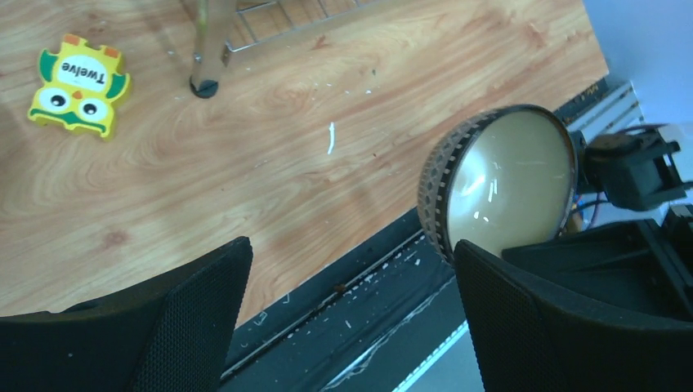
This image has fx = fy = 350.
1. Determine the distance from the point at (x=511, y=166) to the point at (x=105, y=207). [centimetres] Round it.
30 cm
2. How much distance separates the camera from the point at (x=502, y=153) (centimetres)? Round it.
24 cm
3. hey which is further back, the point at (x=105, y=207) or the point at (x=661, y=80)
the point at (x=661, y=80)
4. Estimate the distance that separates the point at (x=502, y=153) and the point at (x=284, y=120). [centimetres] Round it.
20 cm
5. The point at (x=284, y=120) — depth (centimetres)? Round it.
34 cm
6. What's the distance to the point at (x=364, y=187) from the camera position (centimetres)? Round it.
37 cm
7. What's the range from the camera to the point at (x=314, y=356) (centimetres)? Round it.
33 cm
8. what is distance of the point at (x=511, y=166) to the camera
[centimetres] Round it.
24 cm
